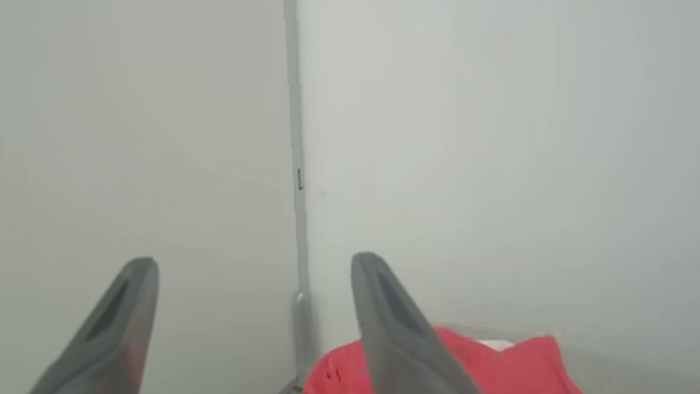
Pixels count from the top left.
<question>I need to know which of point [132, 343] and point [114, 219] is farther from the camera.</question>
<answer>point [114, 219]</answer>
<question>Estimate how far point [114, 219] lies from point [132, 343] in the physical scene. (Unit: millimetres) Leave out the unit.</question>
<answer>494</answer>
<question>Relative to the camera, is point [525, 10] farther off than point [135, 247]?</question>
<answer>yes</answer>
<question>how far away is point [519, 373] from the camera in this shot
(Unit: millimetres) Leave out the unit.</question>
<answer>324</answer>
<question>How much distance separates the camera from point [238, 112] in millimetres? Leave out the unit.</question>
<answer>689</answer>
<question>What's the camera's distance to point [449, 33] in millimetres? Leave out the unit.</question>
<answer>697</answer>
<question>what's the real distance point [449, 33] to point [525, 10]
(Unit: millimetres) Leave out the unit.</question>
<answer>96</answer>
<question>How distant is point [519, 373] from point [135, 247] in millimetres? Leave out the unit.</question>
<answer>428</answer>
